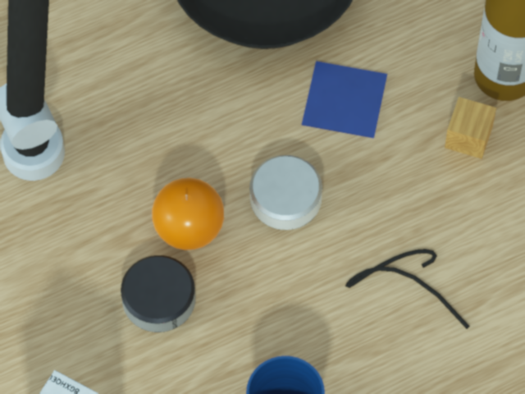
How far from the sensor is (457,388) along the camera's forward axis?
2326 mm

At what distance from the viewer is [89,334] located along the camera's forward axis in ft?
7.738

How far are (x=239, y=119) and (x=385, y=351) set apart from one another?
345 mm

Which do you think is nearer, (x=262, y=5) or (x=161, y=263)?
(x=161, y=263)

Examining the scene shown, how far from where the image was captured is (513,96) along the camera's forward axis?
97.54 inches

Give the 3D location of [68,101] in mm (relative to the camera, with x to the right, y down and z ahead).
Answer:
(-235, -116, 2492)

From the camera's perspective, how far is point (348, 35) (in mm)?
2528

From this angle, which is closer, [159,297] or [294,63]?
[159,297]

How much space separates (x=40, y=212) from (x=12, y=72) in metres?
0.226

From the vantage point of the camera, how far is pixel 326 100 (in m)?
2.485

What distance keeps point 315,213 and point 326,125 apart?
0.122 m

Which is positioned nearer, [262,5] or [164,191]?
[164,191]

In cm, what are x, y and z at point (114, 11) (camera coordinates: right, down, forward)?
(-18.3, -22.9, 254.6)

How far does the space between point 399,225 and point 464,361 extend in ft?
0.607

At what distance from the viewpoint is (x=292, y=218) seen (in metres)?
2.385

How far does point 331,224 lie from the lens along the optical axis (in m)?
2.417

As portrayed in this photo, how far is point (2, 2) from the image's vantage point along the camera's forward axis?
255.4 cm

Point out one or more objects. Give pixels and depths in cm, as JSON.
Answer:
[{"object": "can", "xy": [158, 293], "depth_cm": 234.2}]
